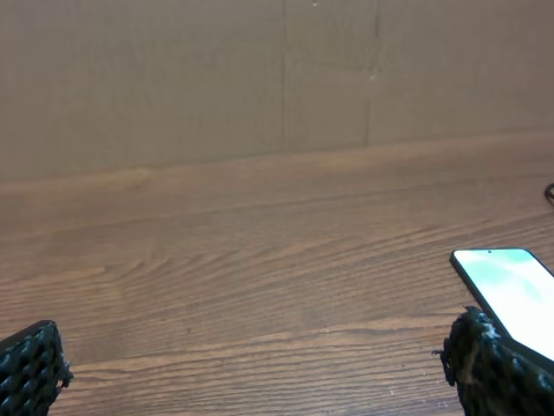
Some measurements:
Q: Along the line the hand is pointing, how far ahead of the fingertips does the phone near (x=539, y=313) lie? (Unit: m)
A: 0.161 m
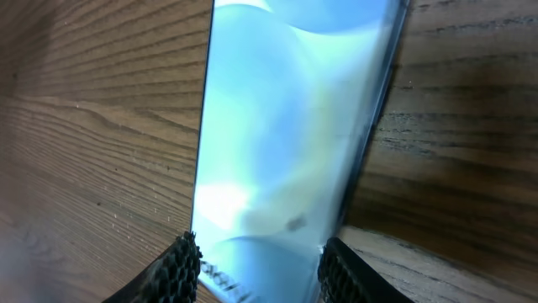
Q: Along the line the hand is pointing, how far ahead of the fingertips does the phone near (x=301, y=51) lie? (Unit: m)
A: 0.035 m
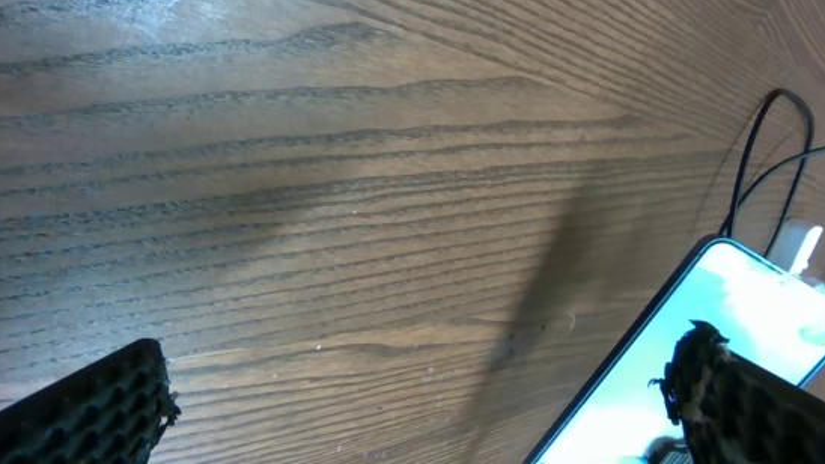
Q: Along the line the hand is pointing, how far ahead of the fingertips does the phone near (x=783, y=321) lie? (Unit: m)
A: 0.101 m
